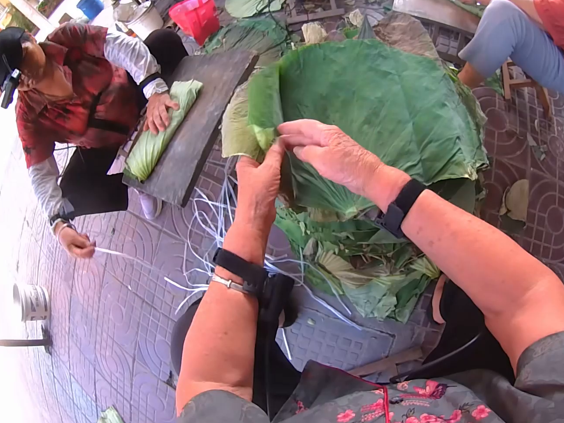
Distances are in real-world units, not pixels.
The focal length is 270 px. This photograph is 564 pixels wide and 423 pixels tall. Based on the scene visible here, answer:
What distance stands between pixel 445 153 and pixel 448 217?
153 millimetres

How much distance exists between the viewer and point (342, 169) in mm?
295

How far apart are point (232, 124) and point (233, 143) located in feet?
0.134

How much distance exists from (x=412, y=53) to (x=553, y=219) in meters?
0.850

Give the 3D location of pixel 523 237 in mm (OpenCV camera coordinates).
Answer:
(805, 100, 628)

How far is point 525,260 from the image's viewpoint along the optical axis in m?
0.176

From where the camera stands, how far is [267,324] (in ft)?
1.079

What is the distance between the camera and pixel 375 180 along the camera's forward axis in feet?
0.921

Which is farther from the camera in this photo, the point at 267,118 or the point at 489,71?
the point at 489,71

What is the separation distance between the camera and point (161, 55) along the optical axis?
26.62 inches

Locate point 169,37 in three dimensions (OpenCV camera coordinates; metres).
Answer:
(-0.387, -0.550, 0.680)

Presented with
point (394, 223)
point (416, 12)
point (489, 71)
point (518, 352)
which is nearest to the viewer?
point (518, 352)

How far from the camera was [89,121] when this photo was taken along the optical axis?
679mm

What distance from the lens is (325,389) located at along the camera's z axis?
1.214 feet

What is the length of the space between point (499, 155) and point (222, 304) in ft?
3.254

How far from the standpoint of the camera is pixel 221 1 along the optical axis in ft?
4.243

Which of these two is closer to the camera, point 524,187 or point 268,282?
point 268,282

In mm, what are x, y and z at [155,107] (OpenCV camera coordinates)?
(-364, -284, 653)

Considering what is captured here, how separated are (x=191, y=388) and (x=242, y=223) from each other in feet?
0.687

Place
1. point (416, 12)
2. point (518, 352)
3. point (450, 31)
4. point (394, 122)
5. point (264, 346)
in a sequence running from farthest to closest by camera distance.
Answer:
point (450, 31), point (416, 12), point (394, 122), point (264, 346), point (518, 352)

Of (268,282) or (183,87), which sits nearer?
(268,282)

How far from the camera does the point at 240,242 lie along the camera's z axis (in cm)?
31.3

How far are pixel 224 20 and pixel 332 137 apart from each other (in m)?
1.390
